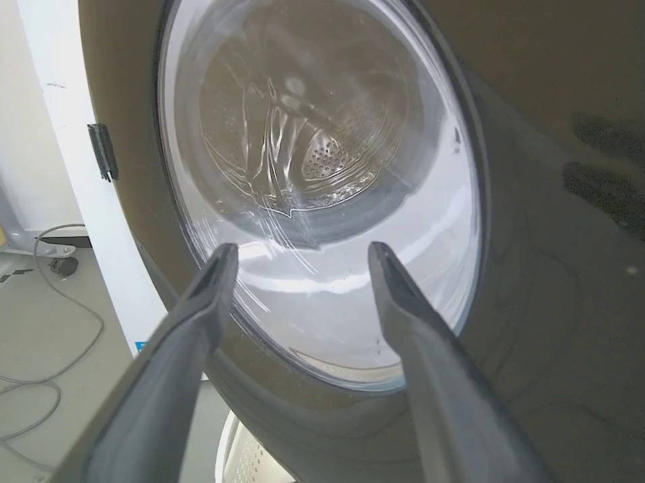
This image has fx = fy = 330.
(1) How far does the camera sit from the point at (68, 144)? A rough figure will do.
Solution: 0.36 m
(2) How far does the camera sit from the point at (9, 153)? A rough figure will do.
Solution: 0.83 m
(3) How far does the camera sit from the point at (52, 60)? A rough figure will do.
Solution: 0.32 m
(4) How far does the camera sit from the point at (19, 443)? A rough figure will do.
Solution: 0.53 m
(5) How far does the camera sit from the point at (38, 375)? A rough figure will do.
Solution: 0.64 m
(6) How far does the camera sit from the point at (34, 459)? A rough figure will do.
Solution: 0.51 m
